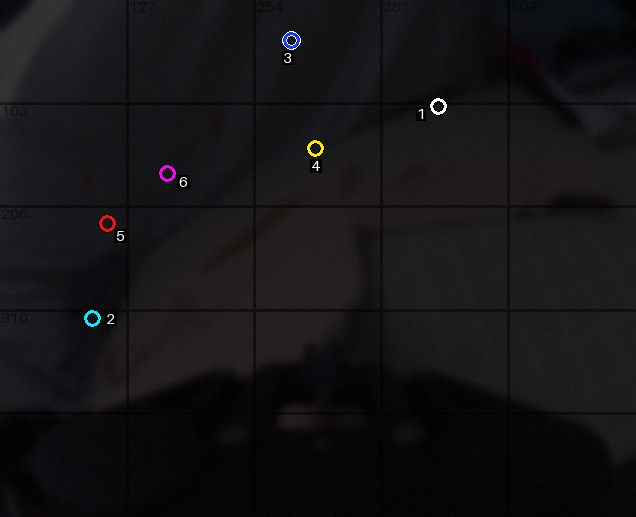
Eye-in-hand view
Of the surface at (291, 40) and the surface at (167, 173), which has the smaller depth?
The nearer one is the surface at (291, 40).
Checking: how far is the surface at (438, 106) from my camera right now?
About 49.5 centimeters from the camera.
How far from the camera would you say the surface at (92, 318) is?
Roughly 63.3 centimeters.
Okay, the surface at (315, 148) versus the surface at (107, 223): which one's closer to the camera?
The nearer one is the surface at (315, 148).
